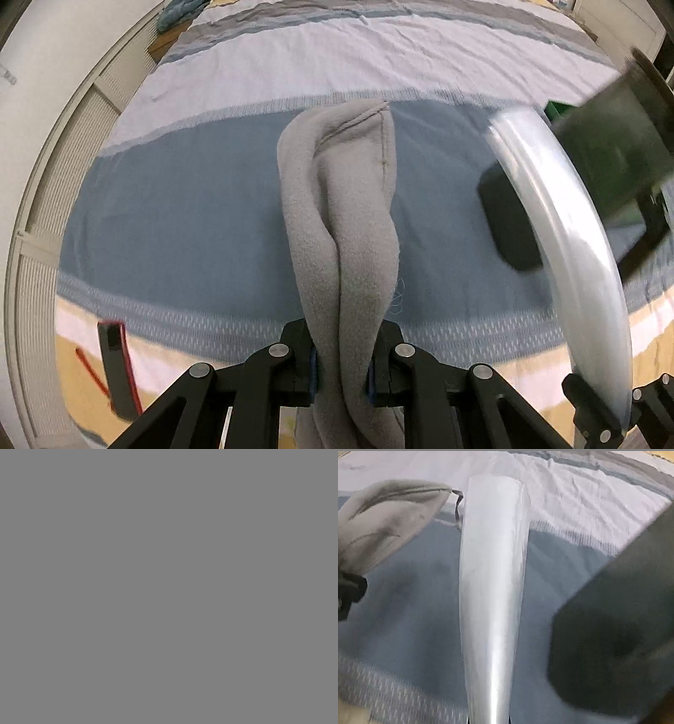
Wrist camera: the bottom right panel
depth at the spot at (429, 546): 432 mm
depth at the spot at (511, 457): 702 mm
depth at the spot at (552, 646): 322 mm
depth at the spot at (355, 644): 310 mm
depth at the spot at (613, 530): 487 mm
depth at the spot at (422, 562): 407 mm
